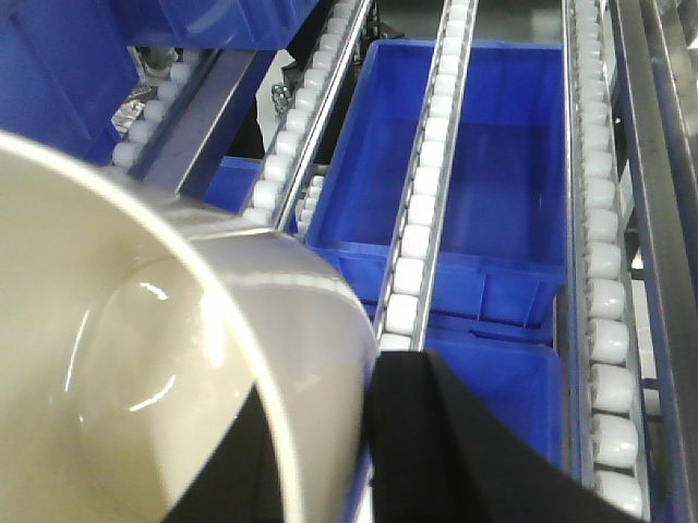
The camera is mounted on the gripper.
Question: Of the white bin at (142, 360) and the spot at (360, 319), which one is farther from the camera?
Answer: The white bin at (142, 360).

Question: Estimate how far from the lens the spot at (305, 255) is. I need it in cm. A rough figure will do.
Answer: Approximately 12 centimeters.

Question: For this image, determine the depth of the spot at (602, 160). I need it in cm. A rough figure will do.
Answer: It's 48 centimeters away.

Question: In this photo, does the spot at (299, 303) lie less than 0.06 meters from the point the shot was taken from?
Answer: No

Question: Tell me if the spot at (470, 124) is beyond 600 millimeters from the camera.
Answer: Yes

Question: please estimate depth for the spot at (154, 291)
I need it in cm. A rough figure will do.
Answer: 16 centimeters.

